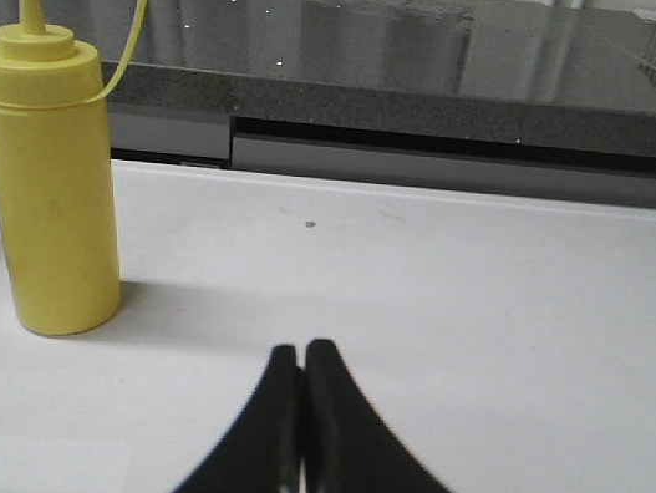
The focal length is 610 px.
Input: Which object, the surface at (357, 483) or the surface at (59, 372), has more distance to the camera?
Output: The more distant is the surface at (59, 372).
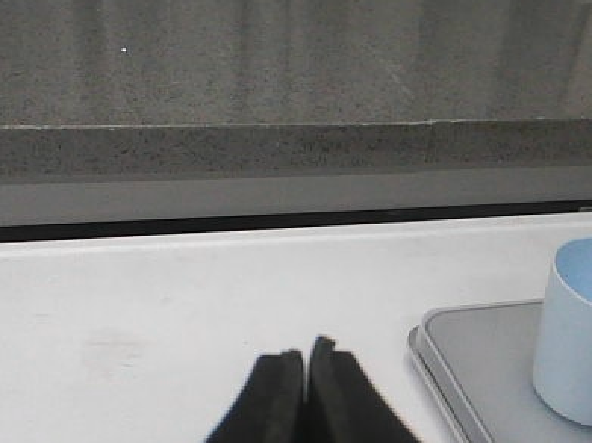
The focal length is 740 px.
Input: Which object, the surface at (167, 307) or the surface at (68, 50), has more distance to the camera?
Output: The more distant is the surface at (68, 50).
